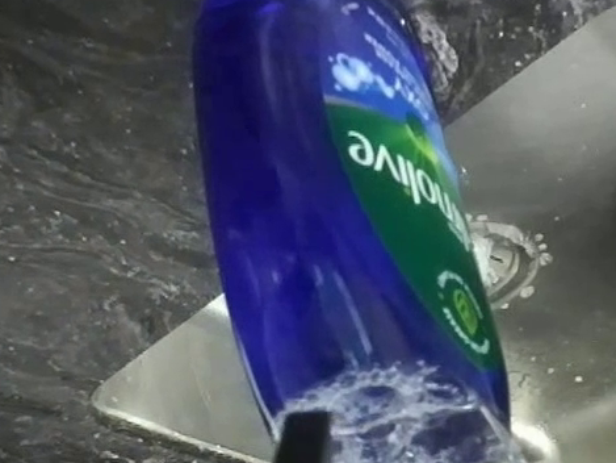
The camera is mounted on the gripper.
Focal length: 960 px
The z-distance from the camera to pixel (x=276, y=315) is 24 cm.
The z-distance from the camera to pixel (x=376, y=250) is 24 cm.
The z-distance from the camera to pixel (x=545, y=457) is 90 cm.
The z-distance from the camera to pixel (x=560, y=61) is 57 cm.
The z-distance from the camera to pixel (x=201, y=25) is 31 cm.
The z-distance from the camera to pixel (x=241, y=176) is 26 cm.
